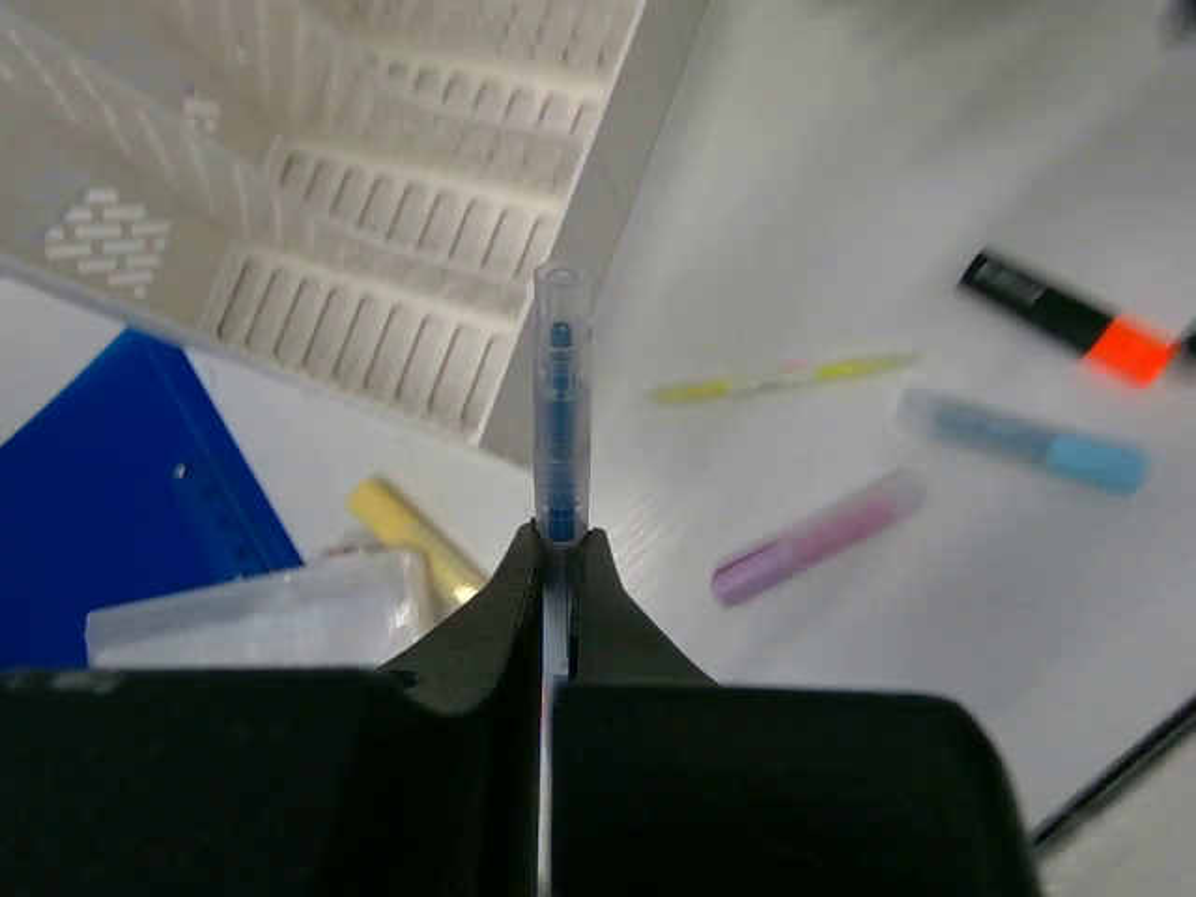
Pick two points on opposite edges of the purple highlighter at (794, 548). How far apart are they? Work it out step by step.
True span ≈ 12.4 cm
Opposite edges: (715, 590), (922, 482)
Span in the image = √((922 - 715)² + (590 - 482)²) = 233 px
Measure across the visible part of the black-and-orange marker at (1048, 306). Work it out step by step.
True span ≈ 10.7 cm
Opposite edges: (968, 265), (1164, 367)
Span in the image = √((1164 - 968)² + (367 - 265)²) = 221 px
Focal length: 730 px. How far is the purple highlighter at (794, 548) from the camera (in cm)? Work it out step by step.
Distance from the camera = focal length · true span / span in the image = 730 · 12.4 / 233 = 38.8 cm
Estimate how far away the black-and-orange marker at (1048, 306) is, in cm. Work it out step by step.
Distance from the camera = focal length · true span / span in the image = 730 · 10.7 / 221 = 35.3 cm
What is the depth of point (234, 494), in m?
0.460
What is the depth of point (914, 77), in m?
0.423
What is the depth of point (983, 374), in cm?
38.9
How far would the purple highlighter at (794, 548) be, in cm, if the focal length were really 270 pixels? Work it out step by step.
Distance from the camera = focal length · true span / span in the image = 270 · 12.4 / 233 = 14.4 cm
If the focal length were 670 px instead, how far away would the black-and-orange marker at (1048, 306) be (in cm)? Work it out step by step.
Distance from the camera = focal length · true span / span in the image = 670 · 10.7 / 221 = 32.4 cm
